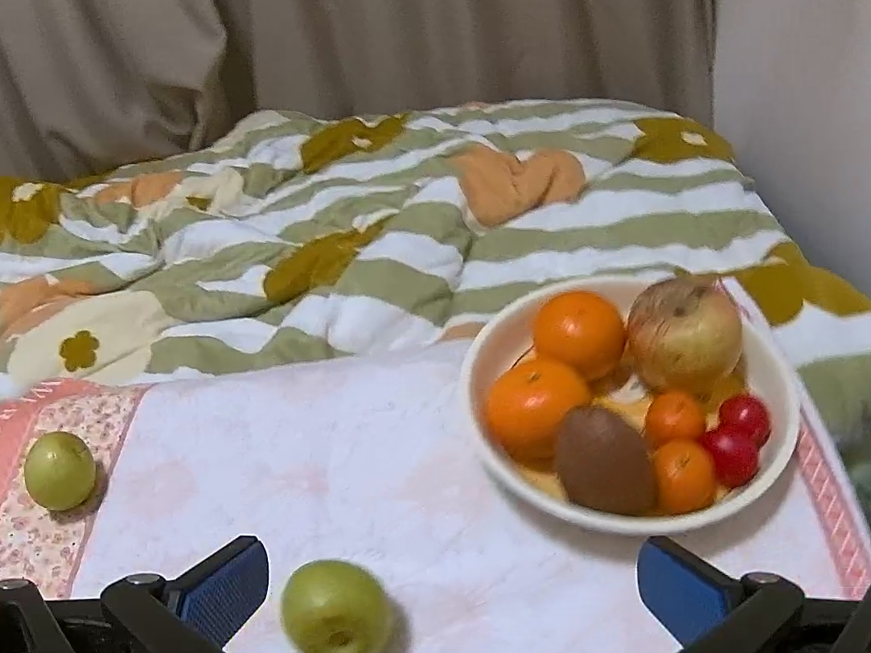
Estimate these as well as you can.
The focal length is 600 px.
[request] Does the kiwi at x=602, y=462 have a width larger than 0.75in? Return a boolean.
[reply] true
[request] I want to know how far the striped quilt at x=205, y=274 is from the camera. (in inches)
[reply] 33.9
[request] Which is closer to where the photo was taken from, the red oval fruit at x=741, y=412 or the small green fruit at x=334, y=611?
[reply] small green fruit
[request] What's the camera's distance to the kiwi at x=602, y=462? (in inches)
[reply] 10.7
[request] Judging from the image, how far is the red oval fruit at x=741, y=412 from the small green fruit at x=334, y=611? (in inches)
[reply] 9.3
